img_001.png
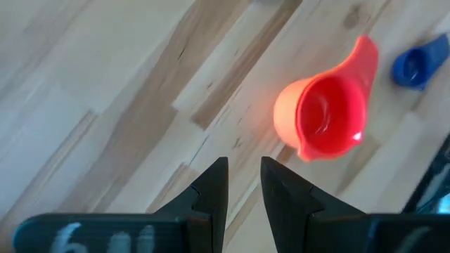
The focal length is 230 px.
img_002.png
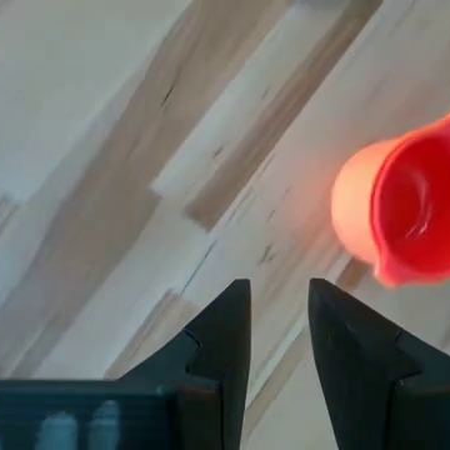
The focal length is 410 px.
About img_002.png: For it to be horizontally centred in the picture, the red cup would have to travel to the left.
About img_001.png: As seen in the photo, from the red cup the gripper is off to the left.
